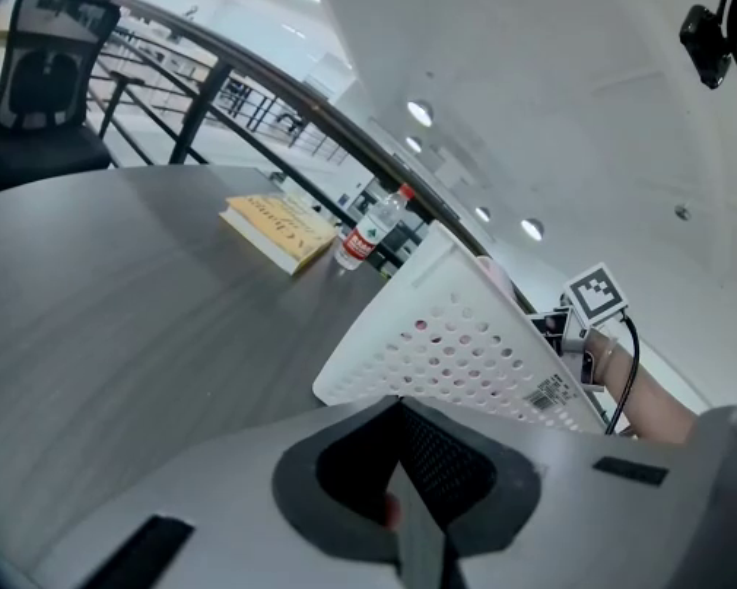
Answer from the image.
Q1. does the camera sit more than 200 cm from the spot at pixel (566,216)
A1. yes

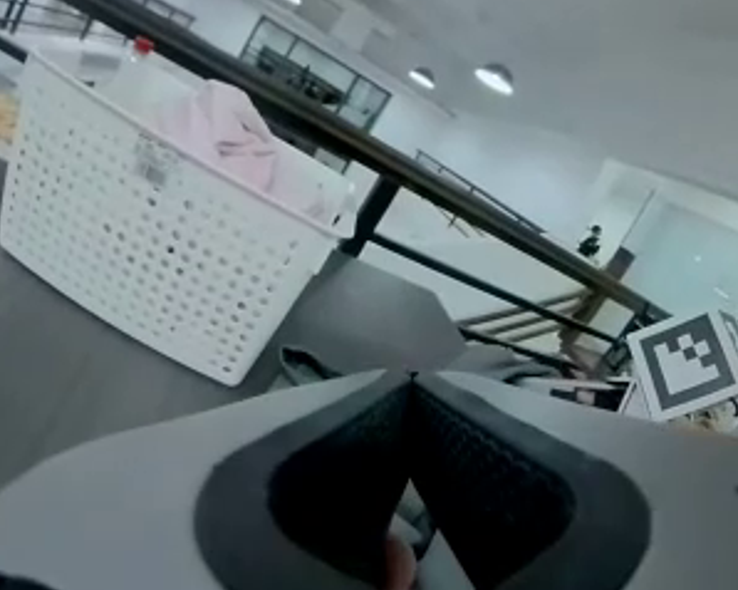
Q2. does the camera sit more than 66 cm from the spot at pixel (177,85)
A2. no

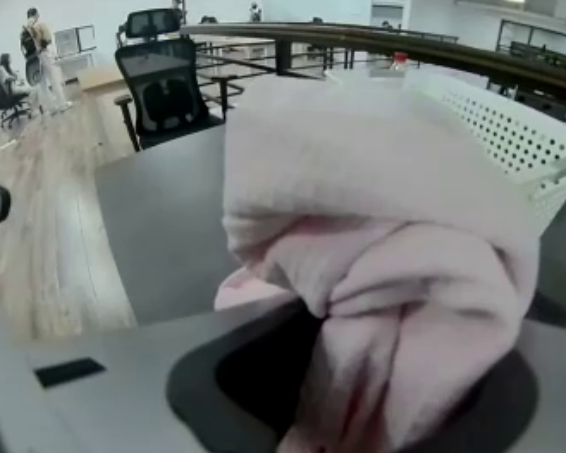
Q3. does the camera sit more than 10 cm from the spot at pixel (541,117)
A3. yes

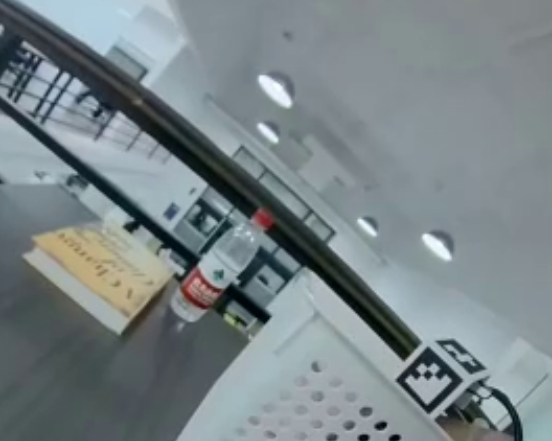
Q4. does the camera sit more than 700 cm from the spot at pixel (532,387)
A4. no

